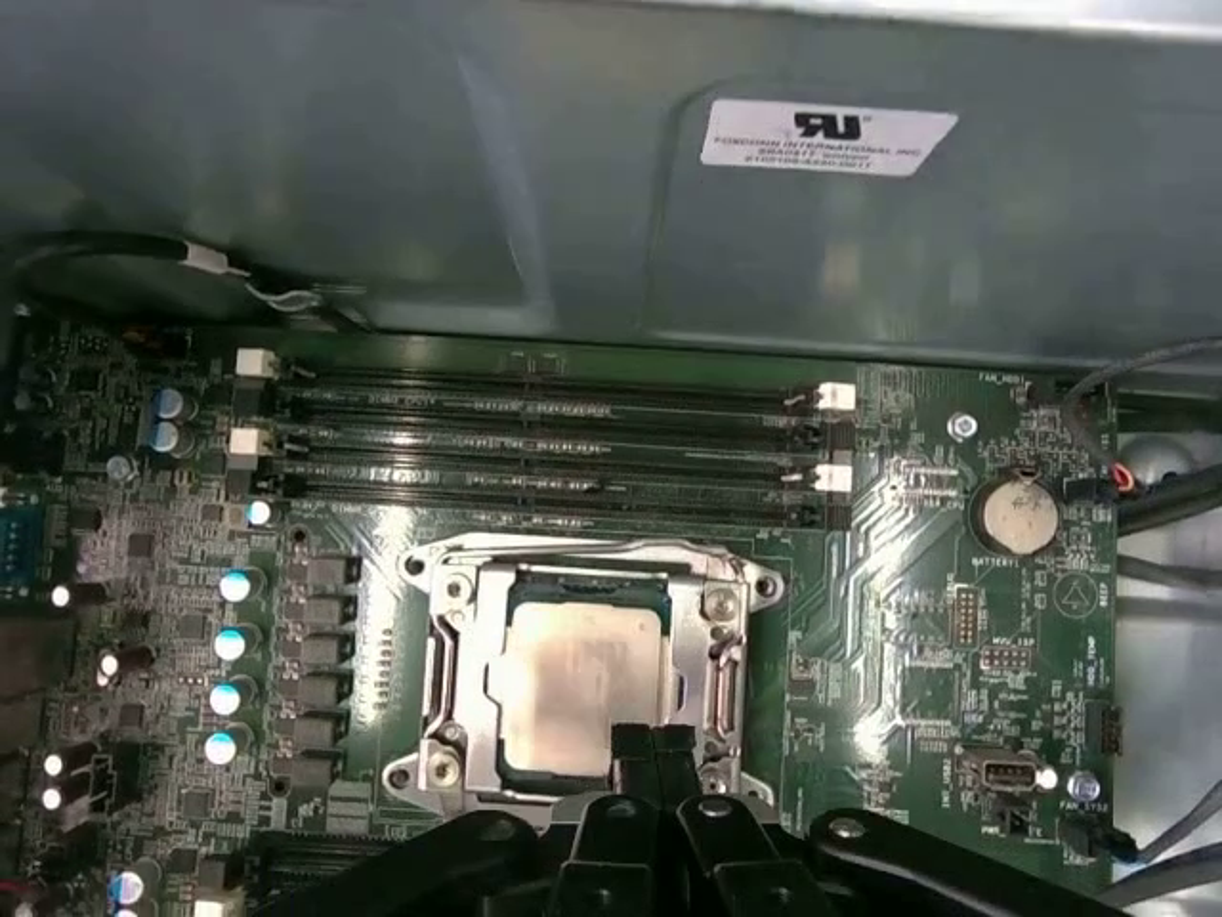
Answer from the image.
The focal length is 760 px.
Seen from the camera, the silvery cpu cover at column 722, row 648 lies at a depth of 19.6 centimeters.
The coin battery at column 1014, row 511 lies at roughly 19.9 centimeters from the camera.
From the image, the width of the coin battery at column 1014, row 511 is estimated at 2.3 centimeters.
